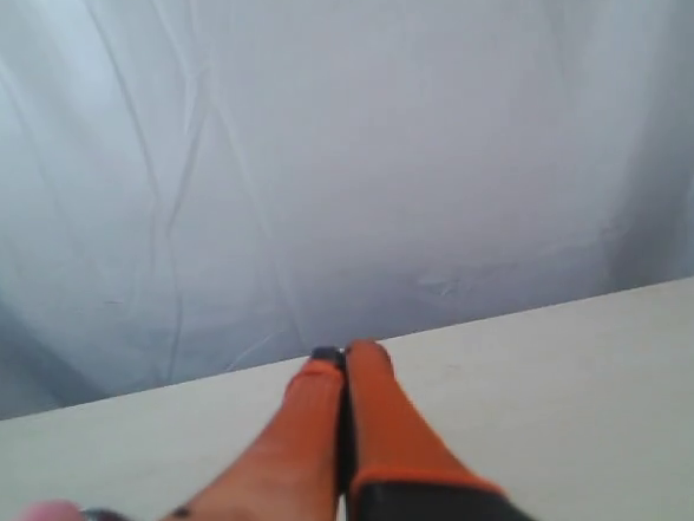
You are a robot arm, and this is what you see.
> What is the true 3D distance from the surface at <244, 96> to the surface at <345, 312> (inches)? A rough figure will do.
14
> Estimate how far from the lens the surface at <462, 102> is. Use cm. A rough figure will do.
76
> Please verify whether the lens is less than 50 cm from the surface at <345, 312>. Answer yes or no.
No.
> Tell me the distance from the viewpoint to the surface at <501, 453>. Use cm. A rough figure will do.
56
